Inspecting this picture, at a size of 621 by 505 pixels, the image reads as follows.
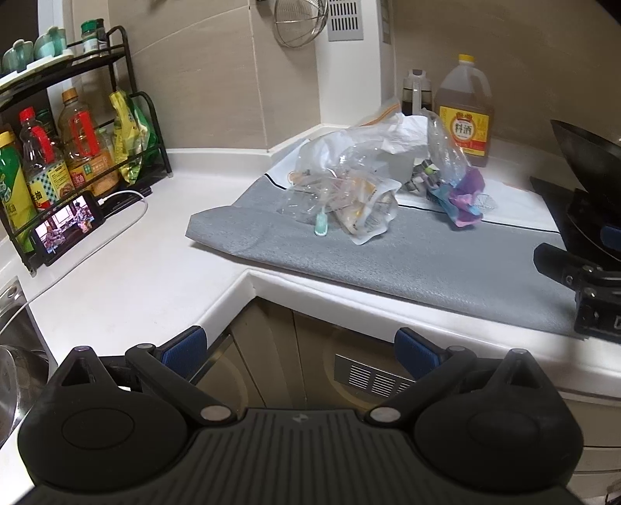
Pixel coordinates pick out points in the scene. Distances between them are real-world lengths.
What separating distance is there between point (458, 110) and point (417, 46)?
0.21 m

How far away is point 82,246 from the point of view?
1.392ft

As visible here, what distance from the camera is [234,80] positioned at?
0.43 meters

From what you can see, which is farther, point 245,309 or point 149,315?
point 245,309

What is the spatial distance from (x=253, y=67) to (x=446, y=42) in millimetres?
481

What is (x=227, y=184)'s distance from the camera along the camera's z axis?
0.54 m

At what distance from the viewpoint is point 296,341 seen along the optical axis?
41.3cm

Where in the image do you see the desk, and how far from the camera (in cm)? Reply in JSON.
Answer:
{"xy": [117, 280], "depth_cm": 33.8}

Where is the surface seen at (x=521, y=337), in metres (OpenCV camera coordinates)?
(0.212, 0.075, 0.212)

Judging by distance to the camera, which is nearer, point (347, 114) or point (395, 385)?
point (395, 385)

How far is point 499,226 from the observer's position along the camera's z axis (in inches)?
13.28

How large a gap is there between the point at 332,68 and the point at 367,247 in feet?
1.53

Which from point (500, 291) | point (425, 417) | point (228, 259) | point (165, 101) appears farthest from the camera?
point (165, 101)

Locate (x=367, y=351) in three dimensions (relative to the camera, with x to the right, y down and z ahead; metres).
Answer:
(0.081, 0.115, 0.343)

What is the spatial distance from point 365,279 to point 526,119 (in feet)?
2.14

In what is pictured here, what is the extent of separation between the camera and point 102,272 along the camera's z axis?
0.35 m

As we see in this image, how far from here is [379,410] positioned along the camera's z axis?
6.1cm

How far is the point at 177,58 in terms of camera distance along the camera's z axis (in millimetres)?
441
